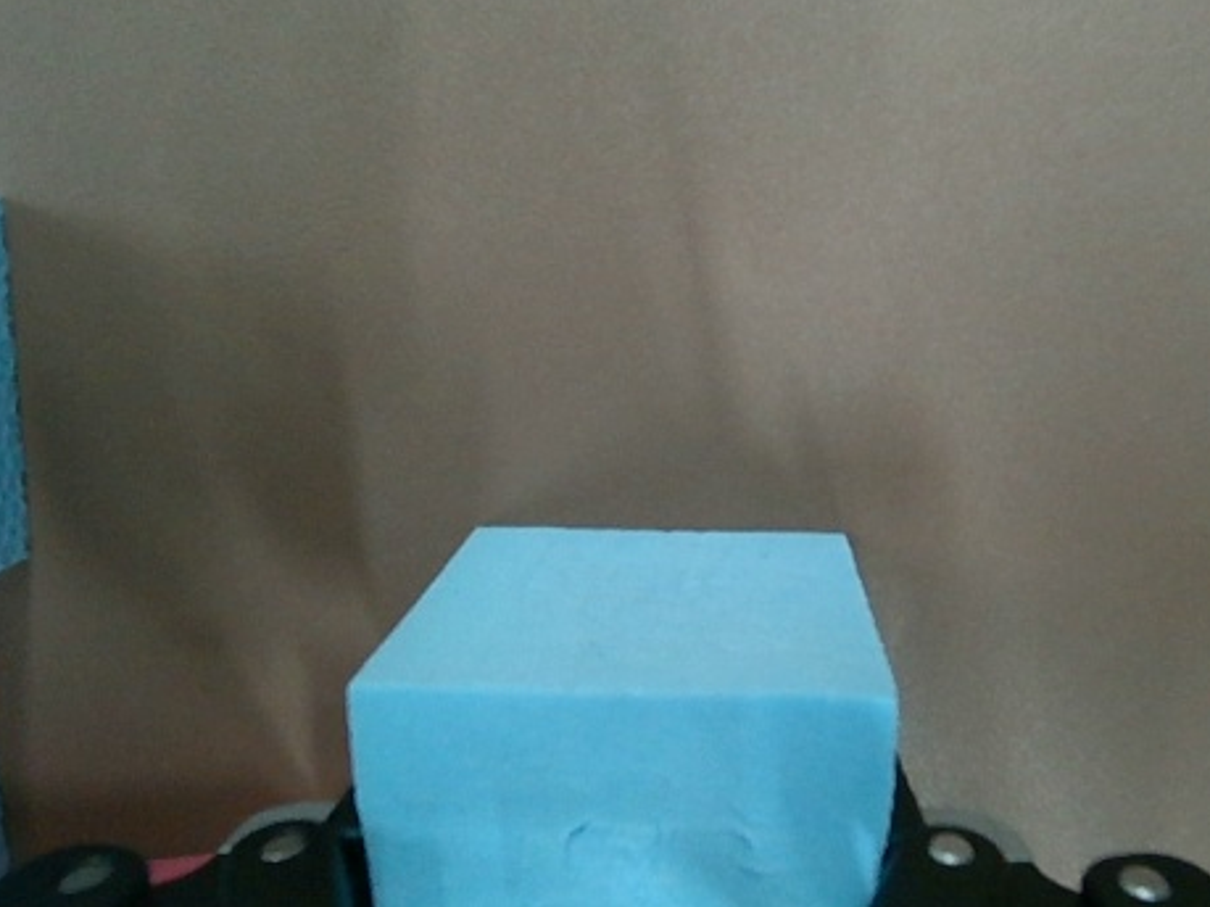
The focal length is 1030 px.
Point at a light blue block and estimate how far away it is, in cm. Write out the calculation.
Pixel: (623, 734)
Opposite edges: (357, 775), (892, 775)
Span in the image = 892 − 357 = 535 px
Actual span ≈ 5.7 cm
Distance = focal length × actual span ÷ span in the image = 1030 × 5.7 ÷ 535 = 11.0 cm
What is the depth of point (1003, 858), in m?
0.106
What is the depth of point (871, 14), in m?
0.150
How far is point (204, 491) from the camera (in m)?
0.167
